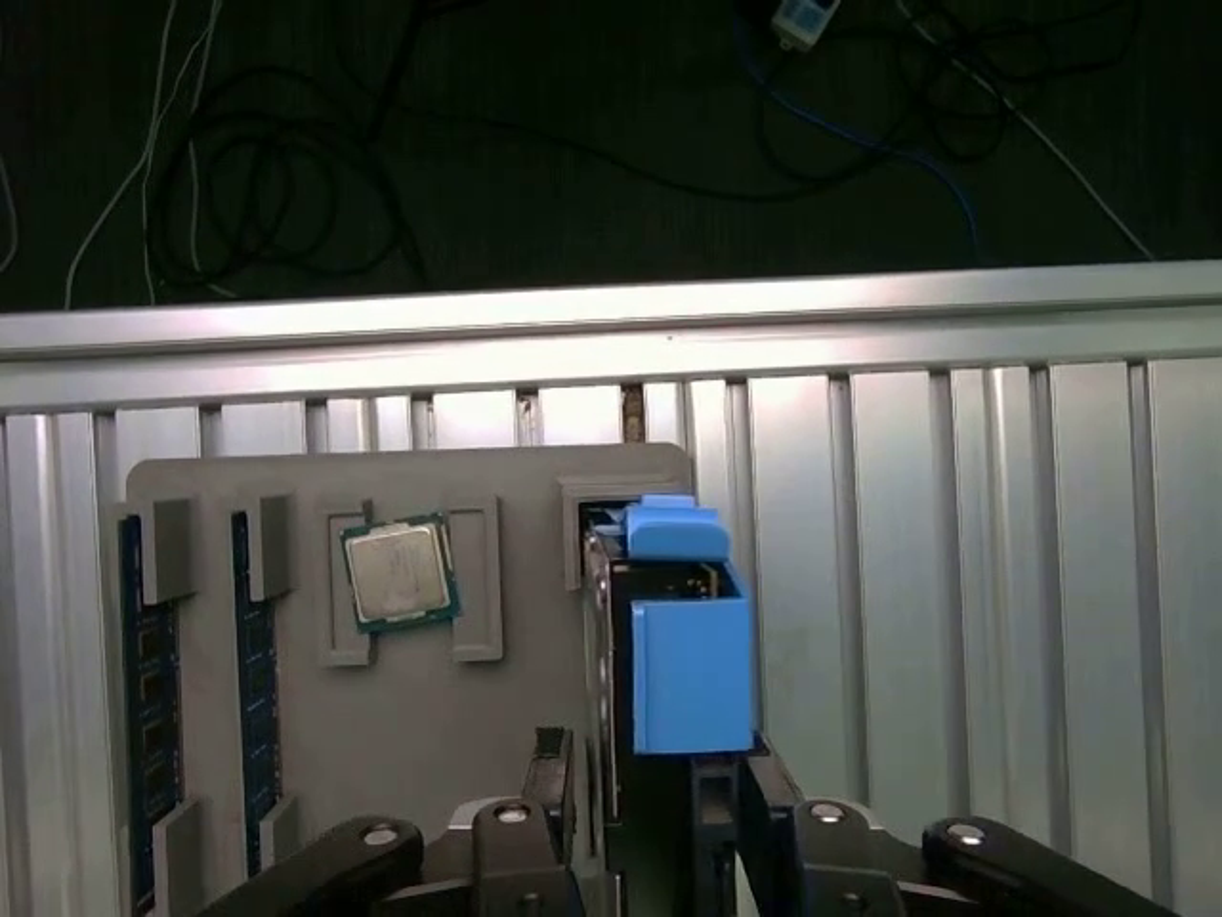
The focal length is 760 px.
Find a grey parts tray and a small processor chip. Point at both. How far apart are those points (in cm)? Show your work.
Grey parts tray: pixel (409, 725), depth: about 27.6 cm
Small processor chip: pixel (401, 568), depth: about 26.4 cm
Difference in the image plane: about 5.9 cm
Depth difference = 27.6 - 26.4 = 1.2 cm
Distance = sqrt(difference in the image plane^2 + depth difference^2) = sqrt(5.9^2 + 1.2^2) = 6.0 cm
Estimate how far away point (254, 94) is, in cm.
111.7
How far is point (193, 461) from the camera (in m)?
0.27
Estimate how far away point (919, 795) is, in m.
0.29
